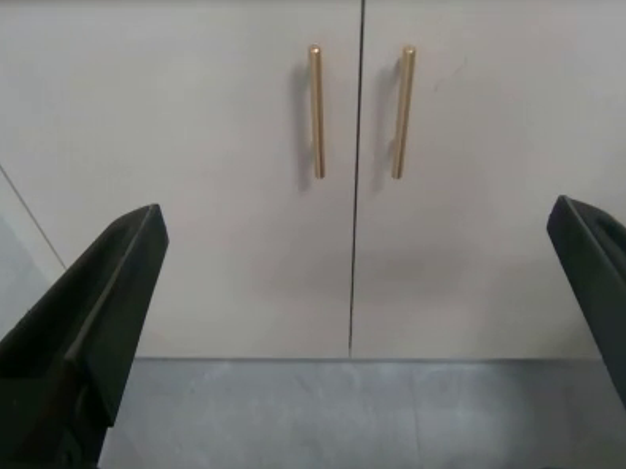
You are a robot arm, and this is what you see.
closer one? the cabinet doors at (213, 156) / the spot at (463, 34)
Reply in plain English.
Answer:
Between the cabinet doors at (213, 156) and the spot at (463, 34), the one closer to the camera is the spot at (463, 34).
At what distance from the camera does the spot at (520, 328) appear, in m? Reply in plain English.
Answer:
The distance from the camera to the spot at (520, 328) is 0.809 meters.
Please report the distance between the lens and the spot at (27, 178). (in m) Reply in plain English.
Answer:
Measured from the camera, the spot at (27, 178) is 0.552 meters away.
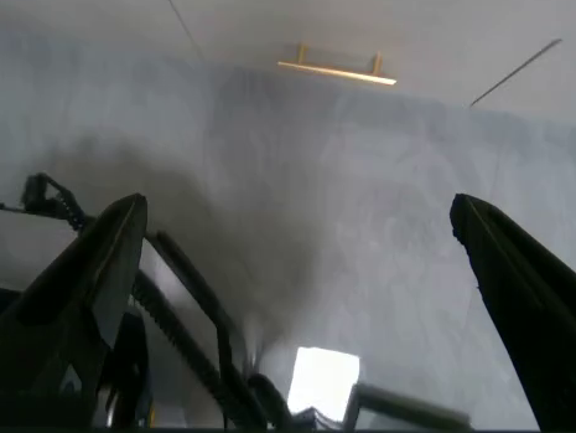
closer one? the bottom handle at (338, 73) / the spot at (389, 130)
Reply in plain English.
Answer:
Between the bottom handle at (338, 73) and the spot at (389, 130), the one closer to the camera is the bottom handle at (338, 73).
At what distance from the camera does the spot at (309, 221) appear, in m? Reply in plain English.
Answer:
The distance from the camera to the spot at (309, 221) is 0.721 meters.
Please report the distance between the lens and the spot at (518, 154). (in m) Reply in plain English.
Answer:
Measured from the camera, the spot at (518, 154) is 0.702 meters away.
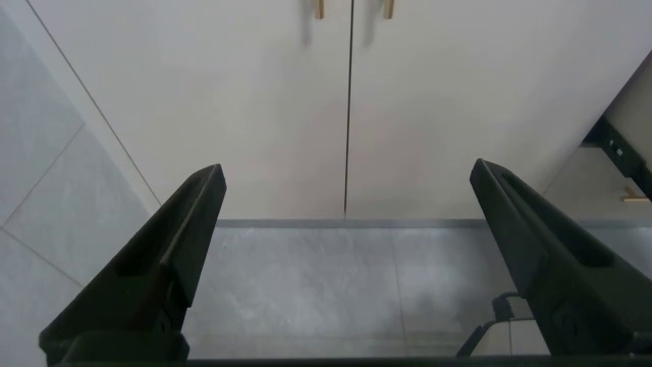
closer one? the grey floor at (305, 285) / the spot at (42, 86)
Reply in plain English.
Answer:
Between the grey floor at (305, 285) and the spot at (42, 86), the one closer to the camera is the spot at (42, 86).
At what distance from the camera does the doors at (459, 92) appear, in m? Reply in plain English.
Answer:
The distance from the camera to the doors at (459, 92) is 0.487 meters.
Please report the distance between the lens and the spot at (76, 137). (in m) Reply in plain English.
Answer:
Measured from the camera, the spot at (76, 137) is 0.506 meters away.
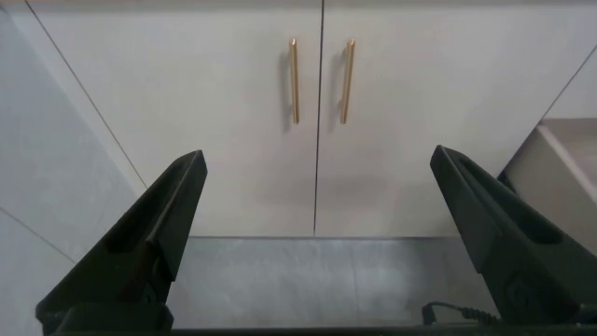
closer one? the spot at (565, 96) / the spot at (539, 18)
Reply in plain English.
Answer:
Between the spot at (565, 96) and the spot at (539, 18), the one closer to the camera is the spot at (539, 18).
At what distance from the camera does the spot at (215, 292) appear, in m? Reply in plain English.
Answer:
The distance from the camera to the spot at (215, 292) is 0.843 meters.
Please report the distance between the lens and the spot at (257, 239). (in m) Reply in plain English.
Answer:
Measured from the camera, the spot at (257, 239) is 0.952 meters away.
